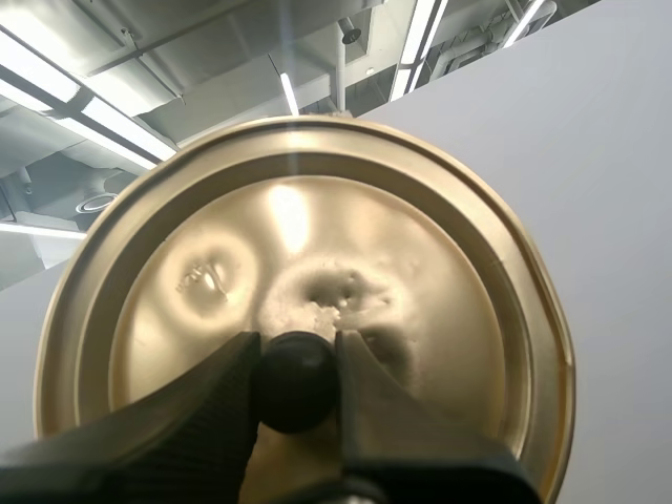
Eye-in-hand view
<question>So how far away from us is point (594, 53) in this picture in centimeters?</question>
<answer>28.2 cm</answer>
<question>What's the depth of point (611, 50) in this frame in centimeters?</question>
<answer>28.2 cm</answer>
<question>depth from camera for point (588, 49)
Measure in centimeters.</question>
<answer>28.3 cm</answer>
<question>So how far is point (635, 131) from point (609, 27) in centimeters?</question>
<answer>7.8 cm</answer>
<question>Find the depth of point (568, 87). Measure in centimeters.</question>
<answer>28.0 cm</answer>
<question>From this vantage point, how far off is point (622, 238) in centimeters?</question>
<answer>26.4 cm</answer>
<question>point (635, 131) further than 20 cm from cam
Write 1 for yes and 0 for no.</question>
<answer>1</answer>
